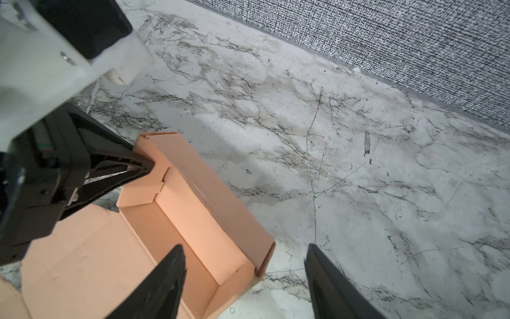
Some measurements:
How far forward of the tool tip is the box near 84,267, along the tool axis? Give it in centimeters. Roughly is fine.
Something like 7 cm.
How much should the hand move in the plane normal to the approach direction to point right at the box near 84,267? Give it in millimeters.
You'd move 187 mm to the left and 117 mm down.
